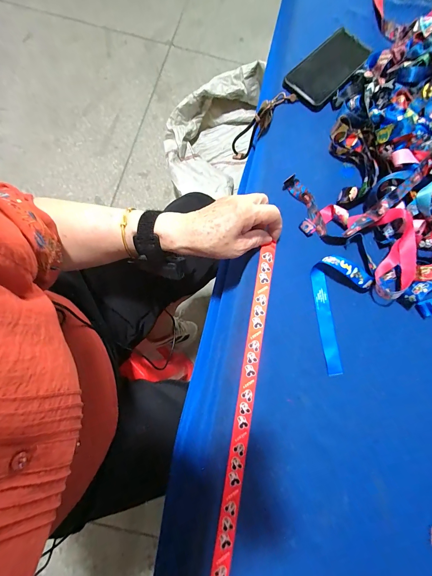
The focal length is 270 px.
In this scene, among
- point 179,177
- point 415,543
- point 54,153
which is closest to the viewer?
point 415,543

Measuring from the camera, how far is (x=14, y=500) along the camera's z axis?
0.207 m

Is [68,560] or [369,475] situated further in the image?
[68,560]

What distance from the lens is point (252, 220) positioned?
1.078 ft

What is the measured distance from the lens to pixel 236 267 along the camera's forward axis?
1.432ft

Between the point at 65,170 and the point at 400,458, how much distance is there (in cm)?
146.1

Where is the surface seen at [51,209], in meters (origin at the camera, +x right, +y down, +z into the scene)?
(-0.209, -0.100, 0.342)

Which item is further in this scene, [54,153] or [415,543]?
[54,153]

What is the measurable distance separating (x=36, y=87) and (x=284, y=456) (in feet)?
5.778

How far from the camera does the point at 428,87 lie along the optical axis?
1.372ft

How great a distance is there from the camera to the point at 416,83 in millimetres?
446

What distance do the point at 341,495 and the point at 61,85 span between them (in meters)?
1.797

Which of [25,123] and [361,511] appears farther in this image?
[25,123]

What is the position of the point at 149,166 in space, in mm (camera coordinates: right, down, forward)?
(-305, -555, 1234)

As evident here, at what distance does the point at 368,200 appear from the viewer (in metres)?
0.394

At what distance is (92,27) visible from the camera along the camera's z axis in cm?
139.1

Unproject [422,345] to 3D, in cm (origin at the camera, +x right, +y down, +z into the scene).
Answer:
(29.3, 8.2, 38.4)

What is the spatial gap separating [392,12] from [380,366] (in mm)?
665

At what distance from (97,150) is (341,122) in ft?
3.847

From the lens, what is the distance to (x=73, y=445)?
0.836 feet

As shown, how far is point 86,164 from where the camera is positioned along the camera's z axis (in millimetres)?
1231

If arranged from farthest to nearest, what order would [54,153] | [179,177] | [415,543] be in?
[54,153]
[179,177]
[415,543]

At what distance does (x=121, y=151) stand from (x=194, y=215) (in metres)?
1.129
